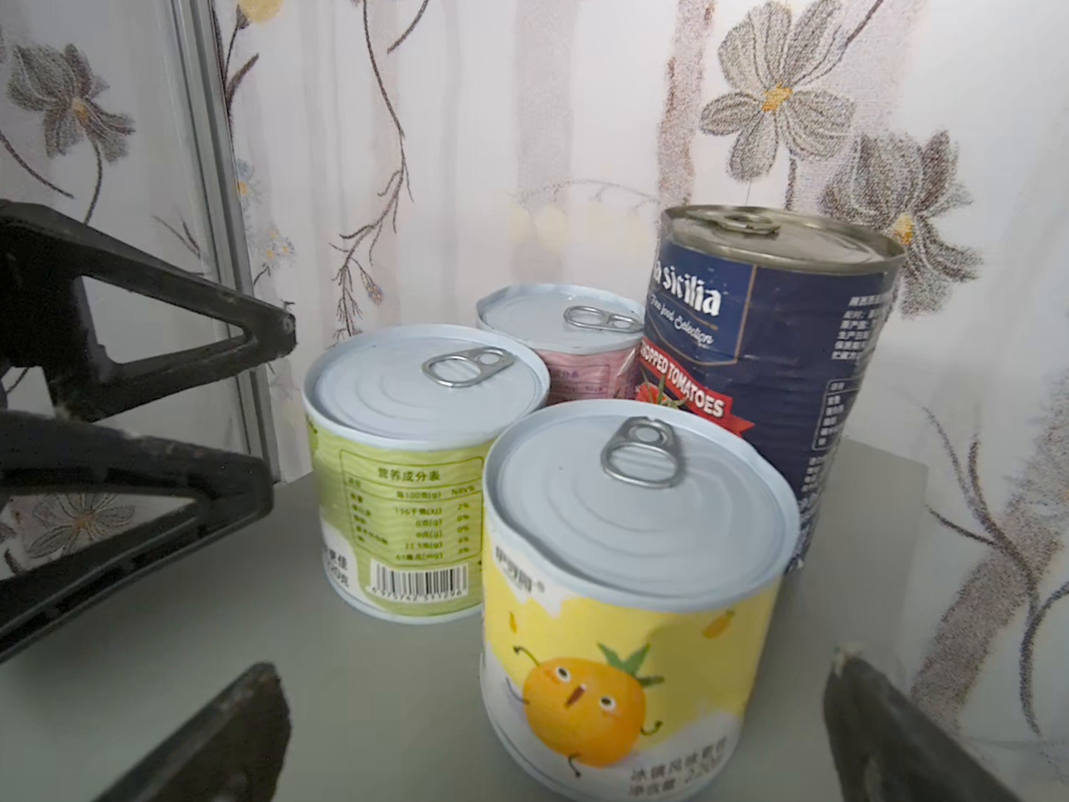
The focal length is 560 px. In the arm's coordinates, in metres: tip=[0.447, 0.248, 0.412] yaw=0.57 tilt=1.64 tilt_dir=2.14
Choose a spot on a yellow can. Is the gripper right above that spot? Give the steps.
Yellow can: pixel (626, 603)
Spot straight below the gripper: below the image
Offset right in the image: about 0.014 m
Offset up in the image: about 0.015 m
Image right, in the arm's axes = (cos(yaw), sin(yaw)) = (cos(0.57), sin(0.57)) = (0.842, 0.540)
Image up, in the arm's axes = (-sin(yaw), cos(yaw)) = (-0.540, 0.842)
Move = offset right * image right + offset up * image up = 0.014 * (0.842, 0.540) + 0.015 * (-0.540, 0.842) = (0.004, 0.020) m
New position = tip + move = (0.447, 0.248) + (0.004, 0.020) = (0.451, 0.268) m
Distance to move = sqrt(0.004^2 + 0.020^2) = 0.02040 m
Lined up (within 0.02 m)? 0.02040 >= 0.02, so no
